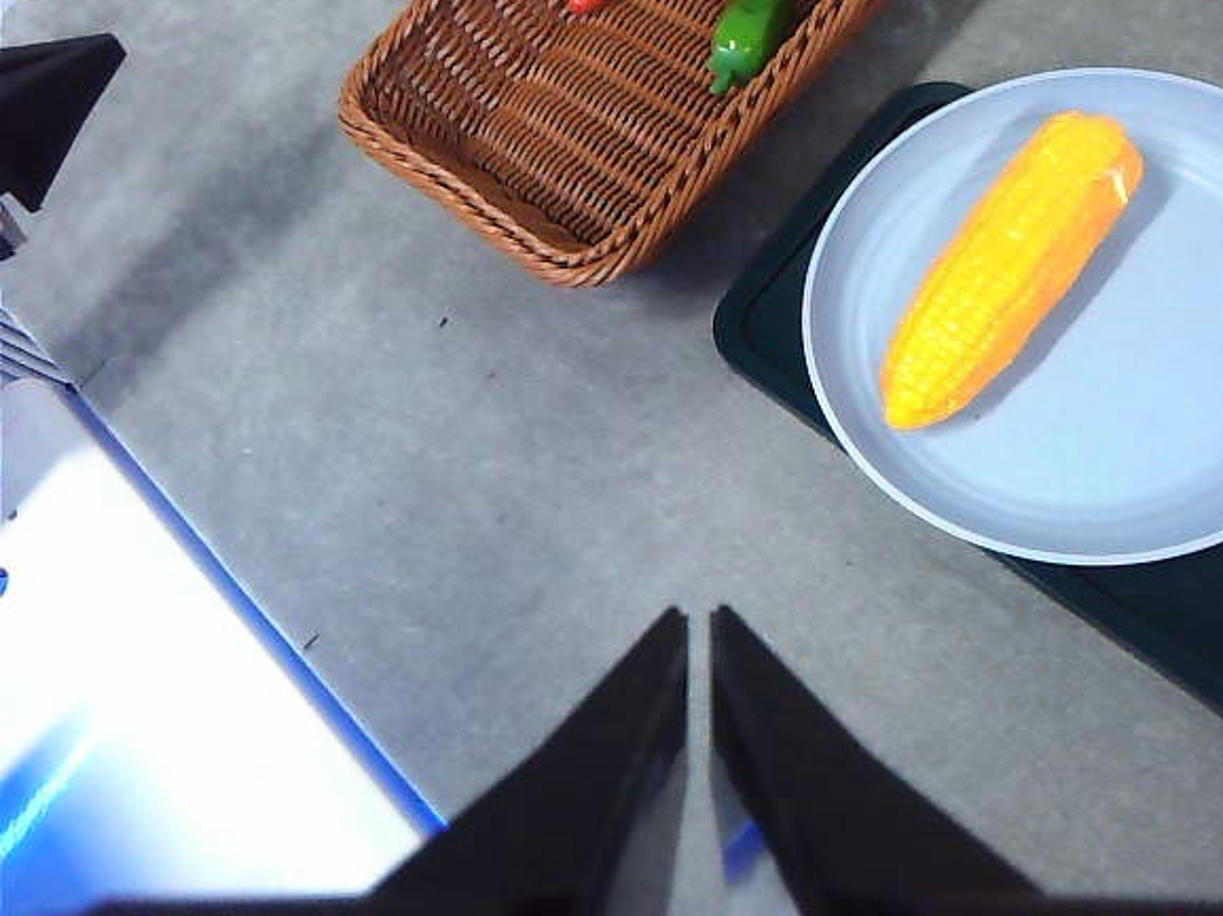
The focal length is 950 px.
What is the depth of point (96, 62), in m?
0.41
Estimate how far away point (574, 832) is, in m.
0.07
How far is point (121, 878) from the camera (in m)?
0.39
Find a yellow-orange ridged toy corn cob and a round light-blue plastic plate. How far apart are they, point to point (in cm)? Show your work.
Yellow-orange ridged toy corn cob: pixel (1012, 267), depth ≈ 33.7 cm
Round light-blue plastic plate: pixel (1207, 430), depth ≈ 33.6 cm
Gap across the image ≈ 8.9 cm
Depth gap = 33.7 - 33.6 = 0.1 cm
Straight-line distance = sqrt(gap across the image^2 + depth gap^2) = sqrt(8.9^2 + 0.1^2) = 8.9 cm
